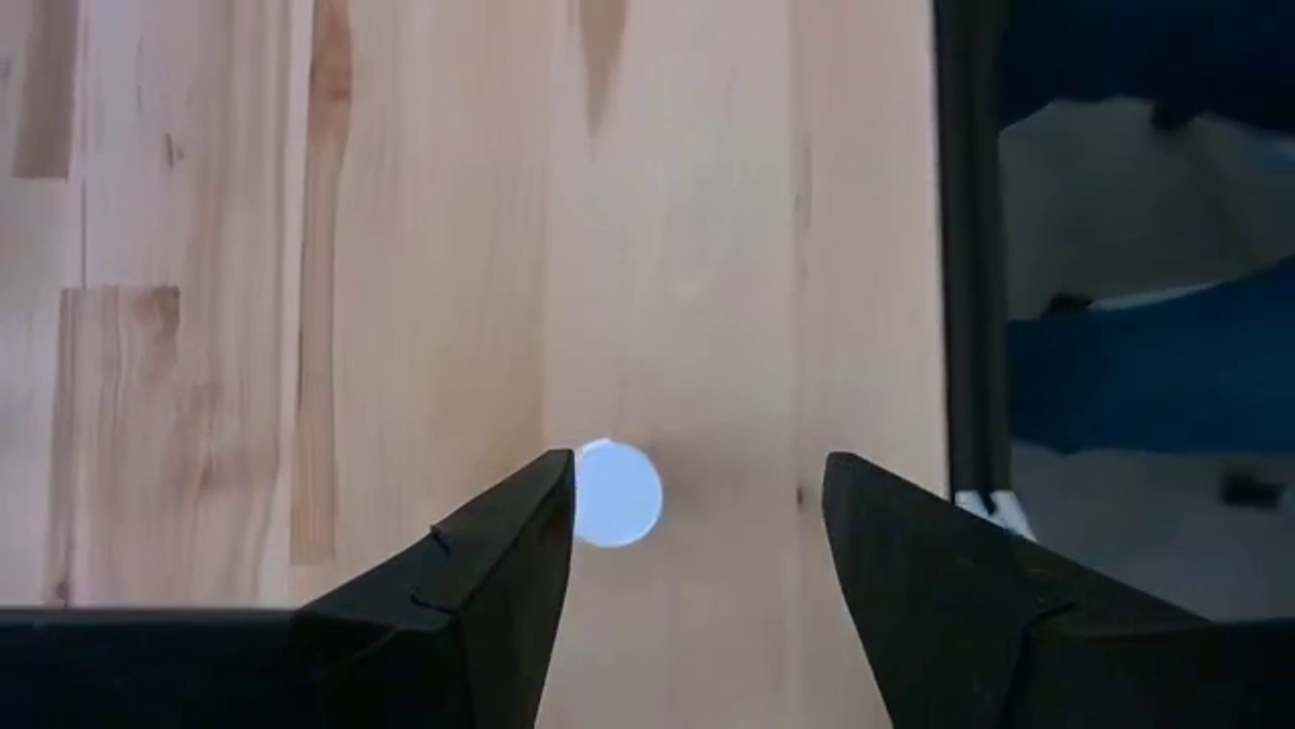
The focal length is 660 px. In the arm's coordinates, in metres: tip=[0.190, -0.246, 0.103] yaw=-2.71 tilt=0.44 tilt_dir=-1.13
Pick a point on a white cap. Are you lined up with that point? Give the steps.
White cap: at (614, 493)
Where the gripper would land: (684, 457)
Gap right in the image ~ -0.020 m
Gap up in the image ~ -0.006 m
Image right, in the arm's axes = (cos(yaw), sin(yaw)) = (cos(-2.71), sin(-2.71)) = (-0.908, -0.418)
Image up, in the arm's axes = (-sin(yaw), cos(yaw)) = (0.418, -0.908)
Move = gap right * image right + gap up * image up = -0.020 * (-0.908, -0.418) + (-0.006) * (0.418, -0.908) = (0.016, 0.014) m
Goal = tip + move = (0.190, -0.246) + (0.016, 0.014) = (0.206, -0.232) m
Length of the move = sqrt(0.016**2 + 0.014**2) = 0.021 m
Lined up (within 0.02 m)? 0.021 >= 0.02, so no
